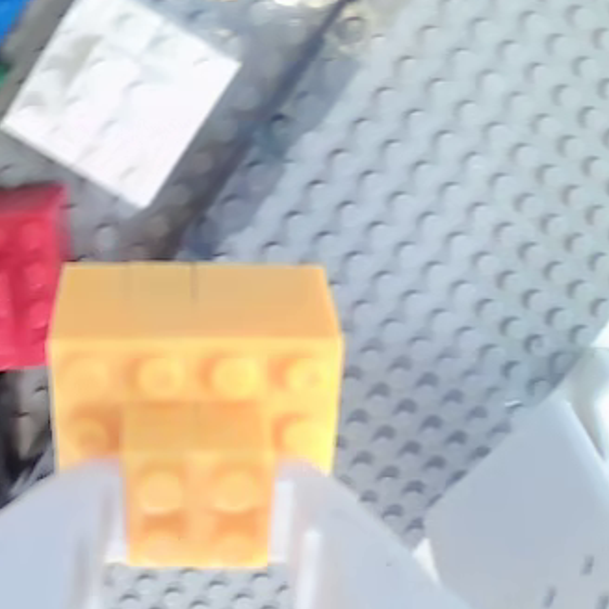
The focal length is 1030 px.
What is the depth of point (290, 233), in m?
0.215
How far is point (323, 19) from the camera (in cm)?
19.8
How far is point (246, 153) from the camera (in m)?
0.208
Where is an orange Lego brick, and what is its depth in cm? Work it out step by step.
Pixel: (192, 385)
Edge pixels: (53, 413), (337, 418)
Apparent span = √((337 − 53)² + (418 − 413)²) = 284 px
Physical span ≈ 3.3 cm
Distance = focal length × physical span / apparent span = 1030 × 3.3 / 284 = 12.0 cm
